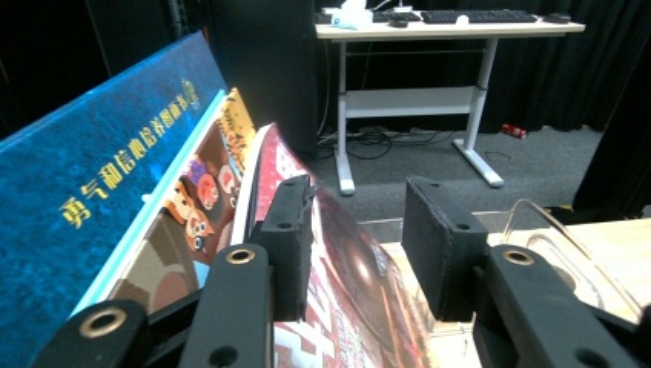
* **far object the glossy red-covered book at (346, 282) vs the white desk at (449, 29):** The white desk
* **real distance pixel (502, 163) to the keyboard at (481, 16):** 0.86 metres
* **pixel (435, 103) vs the keyboard at (481, 16) farther:** Pixel (435, 103)
* **camera-nearest of pixel (86, 203) and pixel (584, 86):** Pixel (86, 203)
* **true distance the white desk at (449, 29) to pixel (516, 180):** 0.91 metres
* **sensor-to-pixel (516, 180) distance:** 1.72 metres
* **spatial distance pixel (86, 203) to the glossy red-covered book at (346, 282):** 0.13 metres
